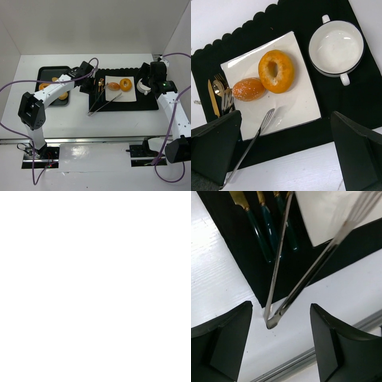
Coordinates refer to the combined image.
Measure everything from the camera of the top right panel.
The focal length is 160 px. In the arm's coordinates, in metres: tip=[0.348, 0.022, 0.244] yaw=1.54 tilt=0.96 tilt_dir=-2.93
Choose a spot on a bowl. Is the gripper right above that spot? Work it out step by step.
Bowl: pixel (337, 47)
Spot straight below the gripper: (319, 107)
Offset right in the picture ≈ 0.038 m
Offset up in the picture ≈ 0.130 m
Picture right, in the arm's axes = (cos(yaw), sin(yaw)) = (cos(1.54), sin(1.54)) = (0.031, 1.000)
Picture up, in the arm's axes = (-sin(yaw), cos(yaw)) = (-1.000, 0.031)
Move = offset right × picture right + offset up × picture up = 0.038 × (0.031, 1.000) + 0.130 × (-1.000, 0.031) = (-0.129, 0.042) m
Goal = tip + move = (0.348, 0.022) + (-0.129, 0.042) = (0.219, 0.064) m
Distance to move = √((-0.129)² + 0.042²) = 0.136 m
Lined up (within 0.02 m)? 0.136 ≥ 0.02, so no
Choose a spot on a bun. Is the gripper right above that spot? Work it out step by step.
Bun: pixel (248, 89)
Spot straight below the gripper: (319, 107)
Offset right in the picture ≈ -0.155 m
Offset up in the picture ≈ 0.040 m
Picture right, in the arm's axes = (cos(yaw), sin(yaw)) = (cos(1.54), sin(1.54)) = (0.031, 1.000)
Picture up, in the arm's axes = (-sin(yaw), cos(yaw)) = (-1.000, 0.031)
Move = offset right × picture right + offset up × picture up = -0.155 × (0.031, 1.000) + 0.040 × (-1.000, 0.031) = (-0.045, -0.154) m
Goal = tip + move = (0.348, 0.022) + (-0.045, -0.154) = (0.303, -0.132) m
Distance to move = √((-0.045)² + (-0.154)²) = 0.160 m
Lined up (within 0.02 m)? 0.160 ≥ 0.02, so no
